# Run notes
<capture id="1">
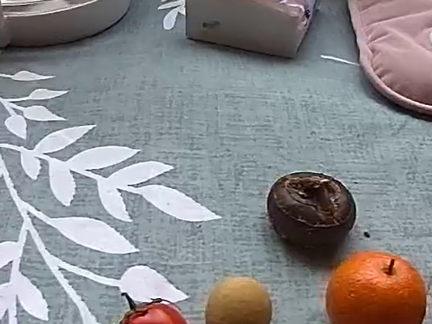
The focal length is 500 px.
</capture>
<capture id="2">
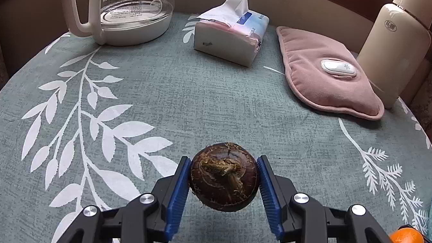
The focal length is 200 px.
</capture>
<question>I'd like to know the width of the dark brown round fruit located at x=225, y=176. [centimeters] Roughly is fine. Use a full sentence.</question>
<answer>To grasp the dark brown round fruit located at x=225, y=176, the gripper must open about 4 cm.</answer>
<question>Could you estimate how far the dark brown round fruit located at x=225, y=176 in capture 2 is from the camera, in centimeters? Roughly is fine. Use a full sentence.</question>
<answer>The z-distance from the camera to the dark brown round fruit located at x=225, y=176 in capture 2 is 10 cm.</answer>
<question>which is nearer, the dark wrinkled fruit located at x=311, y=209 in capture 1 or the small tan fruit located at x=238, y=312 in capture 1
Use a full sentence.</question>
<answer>Measured from the camera, the closer of the dark wrinkled fruit located at x=311, y=209 in capture 1 and the small tan fruit located at x=238, y=312 in capture 1 is the small tan fruit.</answer>
